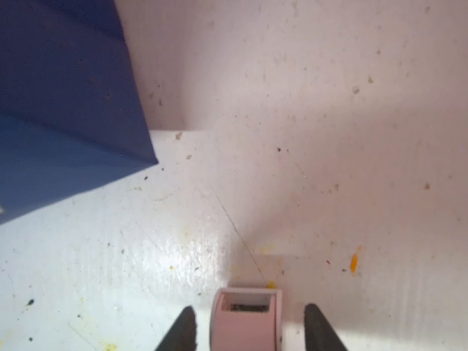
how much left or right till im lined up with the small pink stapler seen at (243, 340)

4 mm to the left.

